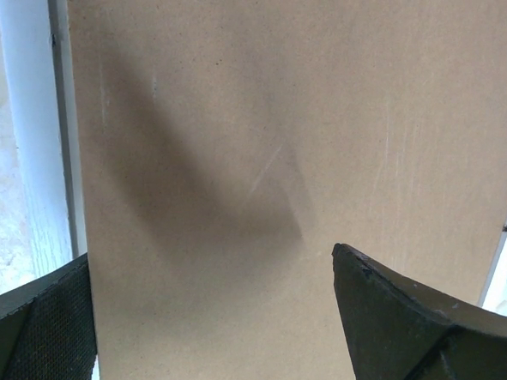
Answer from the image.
1. am I lined up on the brown sheet located at (299, 126) to within 20 mm
Yes or no?
No.
2. Let me know the depth of the brown sheet located at (299, 126). Use millimeters.
About 157 mm.
